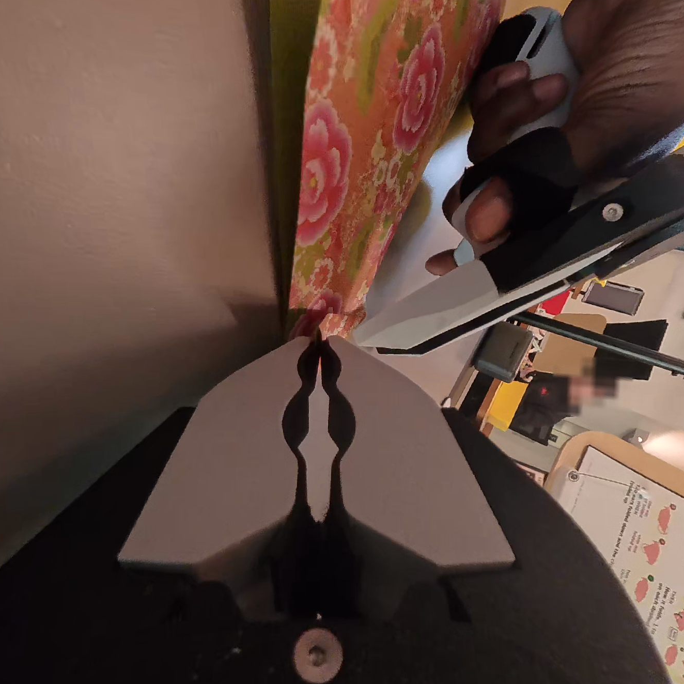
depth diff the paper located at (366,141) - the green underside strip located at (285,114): 2.1 cm.
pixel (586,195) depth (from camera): 14.9 cm.
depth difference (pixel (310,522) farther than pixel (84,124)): 16.7 cm.
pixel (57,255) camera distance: 6.6 cm.
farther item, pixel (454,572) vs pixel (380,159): Pixel (380,159).
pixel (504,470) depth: 8.1 cm.
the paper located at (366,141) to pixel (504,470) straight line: 9.3 cm.
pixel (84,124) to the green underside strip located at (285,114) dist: 4.8 cm.
